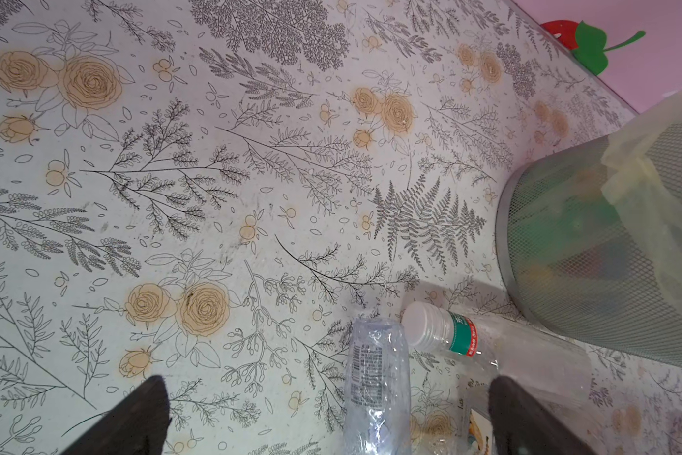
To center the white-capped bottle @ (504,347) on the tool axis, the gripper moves 15.8 cm to the right and 16.3 cm down.
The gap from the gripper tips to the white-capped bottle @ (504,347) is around 27.5 cm.
